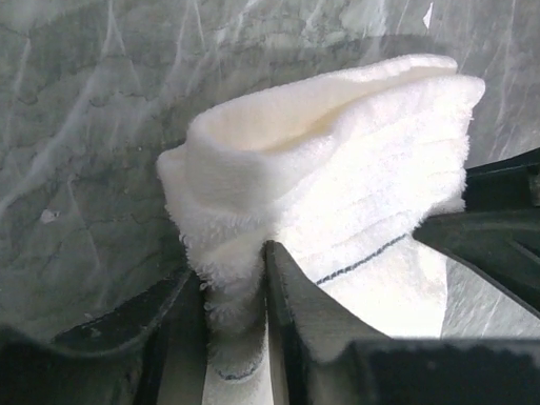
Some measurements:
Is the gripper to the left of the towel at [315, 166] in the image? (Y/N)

Y

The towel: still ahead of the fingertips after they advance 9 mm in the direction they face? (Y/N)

Y

